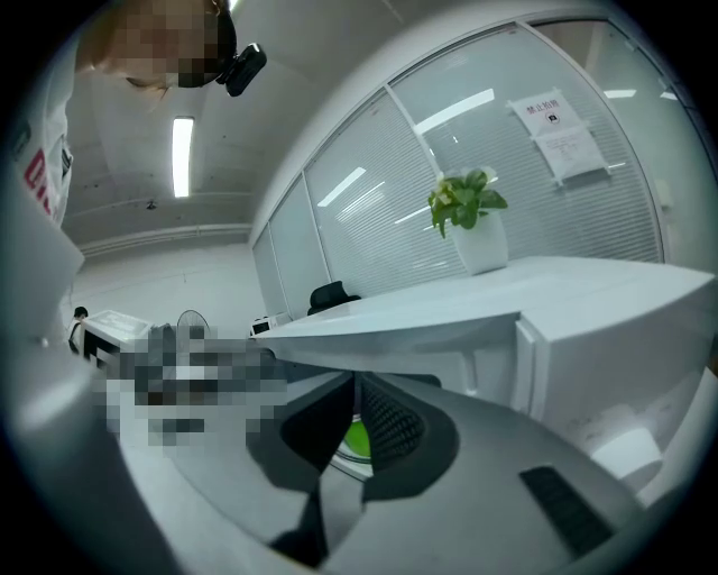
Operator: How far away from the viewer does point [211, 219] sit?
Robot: 234.3 centimeters
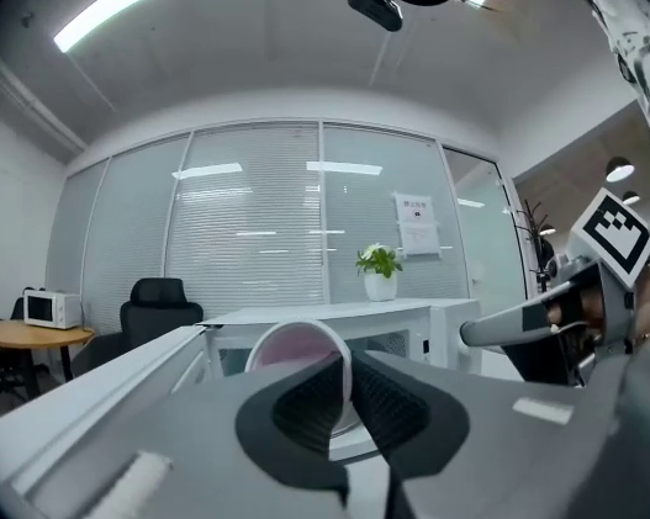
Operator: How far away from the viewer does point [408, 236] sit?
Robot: 123.2 centimeters
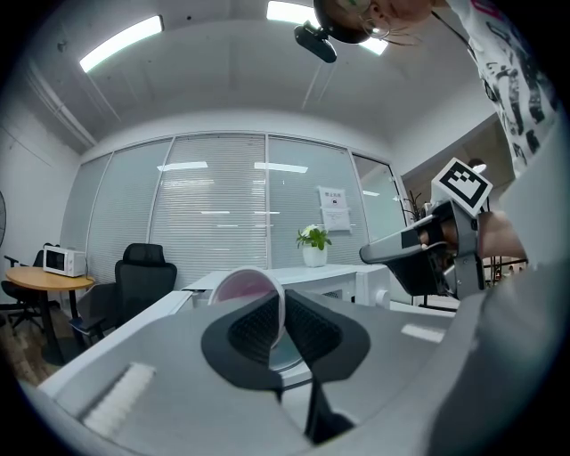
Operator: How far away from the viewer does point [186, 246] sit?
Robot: 95.1 centimeters
